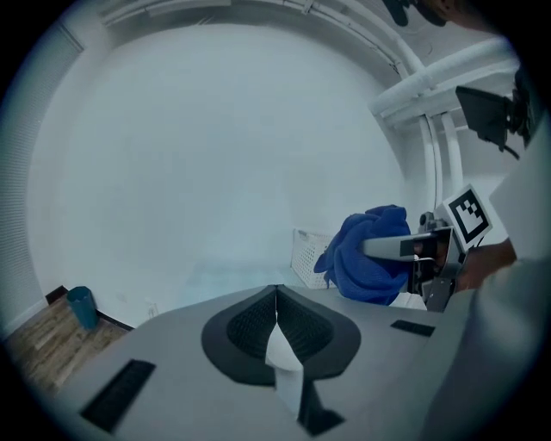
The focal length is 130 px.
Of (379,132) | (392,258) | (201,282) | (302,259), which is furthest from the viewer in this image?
(379,132)

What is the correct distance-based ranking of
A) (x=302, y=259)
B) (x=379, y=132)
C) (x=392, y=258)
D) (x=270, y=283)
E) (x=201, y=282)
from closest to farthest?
(x=392, y=258) → (x=201, y=282) → (x=270, y=283) → (x=302, y=259) → (x=379, y=132)

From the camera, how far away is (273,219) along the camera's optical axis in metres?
0.619

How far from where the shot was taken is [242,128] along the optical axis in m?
0.534

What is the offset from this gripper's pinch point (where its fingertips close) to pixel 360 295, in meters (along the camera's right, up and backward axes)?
(0.097, -0.039, -0.020)

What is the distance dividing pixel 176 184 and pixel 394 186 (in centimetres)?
149.1

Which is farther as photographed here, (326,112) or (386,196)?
(386,196)

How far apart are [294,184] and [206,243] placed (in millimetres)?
508

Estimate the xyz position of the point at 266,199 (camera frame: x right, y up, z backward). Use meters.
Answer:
(-0.041, 0.102, -0.600)

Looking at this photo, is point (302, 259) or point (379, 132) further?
point (379, 132)

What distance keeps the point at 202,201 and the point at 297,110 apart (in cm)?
68.6

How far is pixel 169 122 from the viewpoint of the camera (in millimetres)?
441

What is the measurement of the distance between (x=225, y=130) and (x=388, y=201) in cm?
120.8

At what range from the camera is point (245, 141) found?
54.6 centimetres

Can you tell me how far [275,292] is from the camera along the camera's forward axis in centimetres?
9.8

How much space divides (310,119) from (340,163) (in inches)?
12.00

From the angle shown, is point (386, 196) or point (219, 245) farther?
point (386, 196)

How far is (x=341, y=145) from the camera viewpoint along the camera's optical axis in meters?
0.667

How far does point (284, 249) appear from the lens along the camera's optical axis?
2.133ft

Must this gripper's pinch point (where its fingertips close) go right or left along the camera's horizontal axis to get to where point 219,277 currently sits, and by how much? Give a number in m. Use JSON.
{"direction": "left", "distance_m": 0.227}

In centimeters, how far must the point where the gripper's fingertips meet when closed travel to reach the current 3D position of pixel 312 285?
43.7

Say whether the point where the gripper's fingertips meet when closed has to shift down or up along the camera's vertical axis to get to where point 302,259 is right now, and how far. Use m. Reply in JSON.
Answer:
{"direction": "down", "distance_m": 0.116}

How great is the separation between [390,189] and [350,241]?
3.566 feet

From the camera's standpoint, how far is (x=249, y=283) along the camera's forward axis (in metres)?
0.464

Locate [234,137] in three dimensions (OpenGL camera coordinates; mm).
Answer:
(-189, 393, -531)

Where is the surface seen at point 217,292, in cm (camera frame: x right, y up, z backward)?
(-19.3, -23.9, -38.3)

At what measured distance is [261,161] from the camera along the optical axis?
0.574 meters
